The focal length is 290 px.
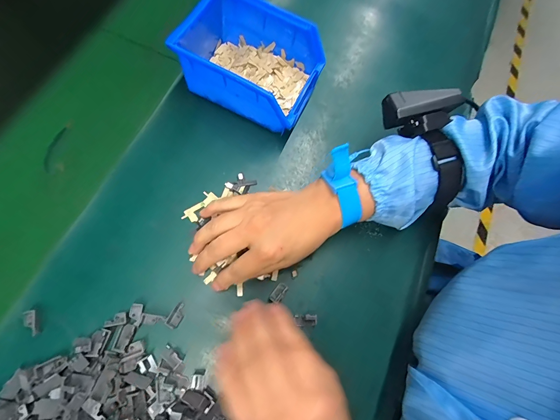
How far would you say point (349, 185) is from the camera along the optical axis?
267 mm

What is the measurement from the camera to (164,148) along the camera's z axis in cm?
32.4

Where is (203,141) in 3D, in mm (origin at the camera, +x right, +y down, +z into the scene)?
(-86, -77, 331)

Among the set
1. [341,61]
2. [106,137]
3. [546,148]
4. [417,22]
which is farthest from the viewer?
[417,22]

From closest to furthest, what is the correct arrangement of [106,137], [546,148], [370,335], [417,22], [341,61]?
[546,148]
[370,335]
[106,137]
[341,61]
[417,22]

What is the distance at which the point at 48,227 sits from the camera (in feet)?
0.997

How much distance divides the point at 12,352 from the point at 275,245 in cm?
24.4

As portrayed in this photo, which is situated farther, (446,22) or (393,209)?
(446,22)

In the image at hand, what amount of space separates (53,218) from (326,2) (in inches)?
18.20

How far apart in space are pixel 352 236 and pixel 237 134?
175mm

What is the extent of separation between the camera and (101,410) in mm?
235

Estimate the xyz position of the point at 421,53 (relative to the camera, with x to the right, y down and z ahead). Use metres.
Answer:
(0.212, -0.235, 0.436)

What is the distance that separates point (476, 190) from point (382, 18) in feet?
1.040

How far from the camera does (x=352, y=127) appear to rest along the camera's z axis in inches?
14.27

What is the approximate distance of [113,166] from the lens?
0.320 meters

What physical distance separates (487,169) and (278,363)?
0.234 meters

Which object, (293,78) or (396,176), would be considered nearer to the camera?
(396,176)

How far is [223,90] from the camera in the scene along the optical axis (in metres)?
0.313

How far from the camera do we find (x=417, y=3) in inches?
18.00

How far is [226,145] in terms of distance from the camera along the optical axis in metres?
0.333

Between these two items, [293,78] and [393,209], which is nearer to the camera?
[393,209]

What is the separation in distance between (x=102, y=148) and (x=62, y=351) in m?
0.207

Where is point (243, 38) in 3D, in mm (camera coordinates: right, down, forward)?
(-44, -208, 355)
